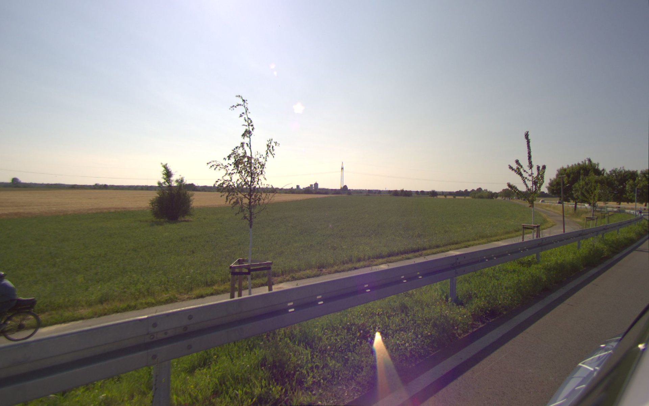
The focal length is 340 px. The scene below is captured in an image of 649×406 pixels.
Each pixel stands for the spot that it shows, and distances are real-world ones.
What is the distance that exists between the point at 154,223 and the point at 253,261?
70.0 ft

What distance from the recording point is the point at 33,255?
17168 mm

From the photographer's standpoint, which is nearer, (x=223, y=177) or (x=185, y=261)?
(x=223, y=177)

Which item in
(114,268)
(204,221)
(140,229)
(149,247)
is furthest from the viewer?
(204,221)

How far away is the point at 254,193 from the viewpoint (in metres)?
6.06

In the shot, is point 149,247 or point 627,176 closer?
point 149,247

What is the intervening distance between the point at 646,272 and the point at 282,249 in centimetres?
1664

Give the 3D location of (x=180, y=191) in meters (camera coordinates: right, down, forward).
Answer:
(-16.50, -0.88, 39.62)

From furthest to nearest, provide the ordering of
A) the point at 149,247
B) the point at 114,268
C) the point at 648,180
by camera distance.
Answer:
the point at 648,180, the point at 149,247, the point at 114,268

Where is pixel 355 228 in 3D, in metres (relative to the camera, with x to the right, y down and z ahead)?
(3.53, 2.77, 33.18)

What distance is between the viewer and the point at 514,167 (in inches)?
622

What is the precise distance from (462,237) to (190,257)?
844 inches

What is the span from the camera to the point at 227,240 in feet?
79.2

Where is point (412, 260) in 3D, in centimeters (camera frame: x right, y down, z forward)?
(548, 350, 1988)

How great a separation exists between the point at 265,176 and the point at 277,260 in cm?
1195

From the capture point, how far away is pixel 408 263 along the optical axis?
19069mm

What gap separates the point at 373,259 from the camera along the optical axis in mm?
19455

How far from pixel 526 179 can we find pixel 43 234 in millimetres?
30598

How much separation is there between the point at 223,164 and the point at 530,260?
6827mm

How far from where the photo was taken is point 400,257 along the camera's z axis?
2016 cm

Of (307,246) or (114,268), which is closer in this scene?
(114,268)

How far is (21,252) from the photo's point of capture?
1779 centimetres

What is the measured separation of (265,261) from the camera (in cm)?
1744
